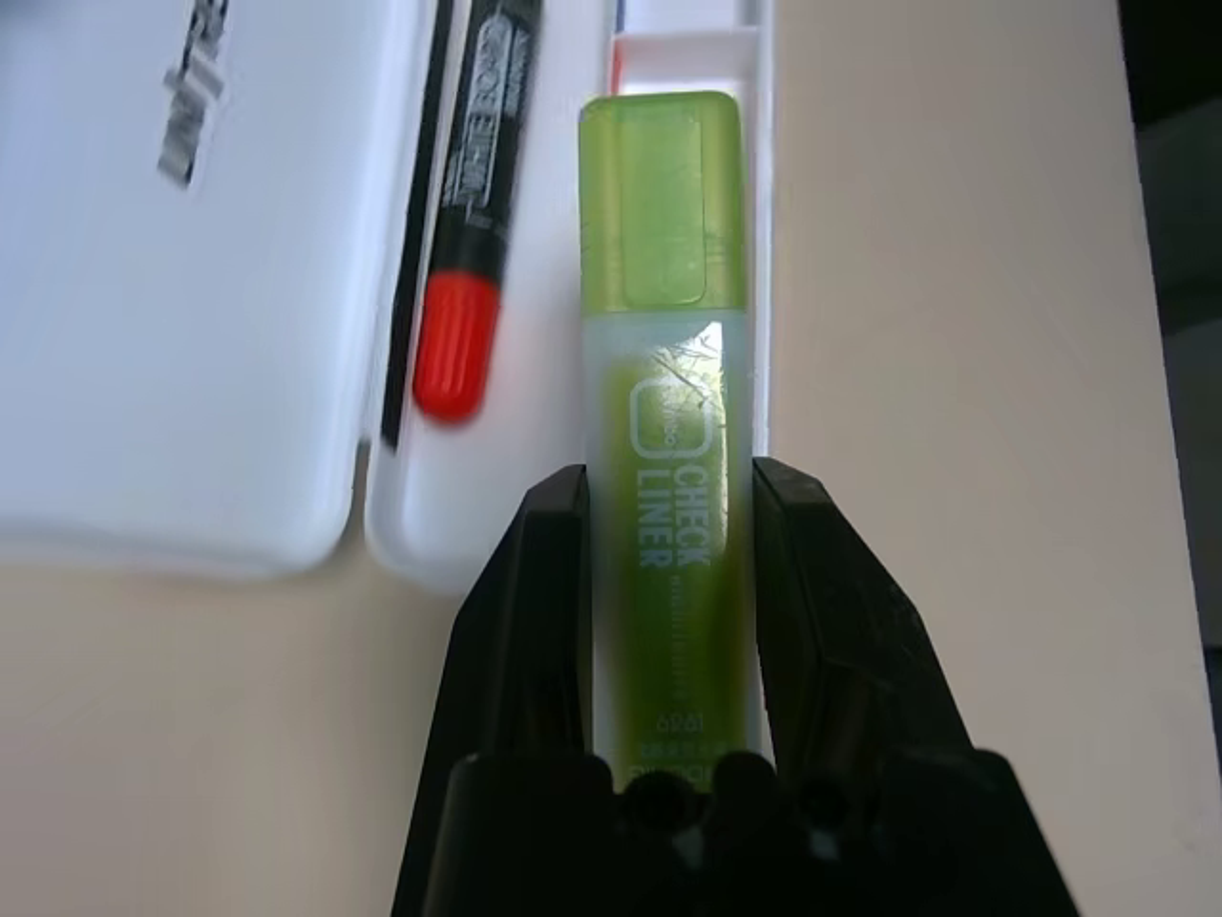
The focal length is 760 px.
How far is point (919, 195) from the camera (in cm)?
18.2
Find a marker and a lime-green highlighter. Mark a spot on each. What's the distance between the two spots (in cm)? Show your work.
Marker: pixel (461, 306), depth ≈ 17.3 cm
Lime-green highlighter: pixel (663, 224), depth ≈ 10.6 cm
Difference in the image plane ≈ 4.2 cm
Depth difference = 17.3 - 10.6 = 6.7 cm
Straight-line distance = √(difference in the image plane² + depth difference²) = √(4.2² + 6.7²) = 7.9 cm
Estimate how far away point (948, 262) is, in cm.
17.7
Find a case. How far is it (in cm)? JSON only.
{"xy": [197, 367], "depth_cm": 14.8}
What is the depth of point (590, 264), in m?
0.11
